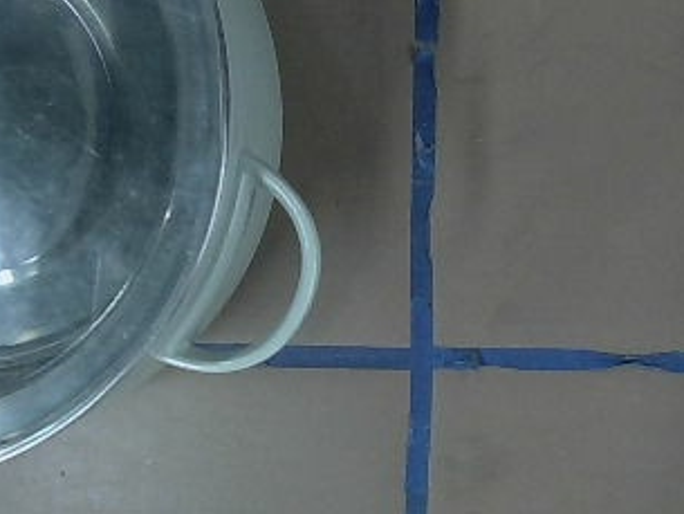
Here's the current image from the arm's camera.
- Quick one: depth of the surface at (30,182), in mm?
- 399 millimetres
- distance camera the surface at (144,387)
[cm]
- 46.6 centimetres
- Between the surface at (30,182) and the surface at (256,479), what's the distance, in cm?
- 16.4 centimetres
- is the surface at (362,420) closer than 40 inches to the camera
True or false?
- true
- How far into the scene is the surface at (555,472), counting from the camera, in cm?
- 45.7 centimetres
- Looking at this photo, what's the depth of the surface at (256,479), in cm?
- 46.5 centimetres
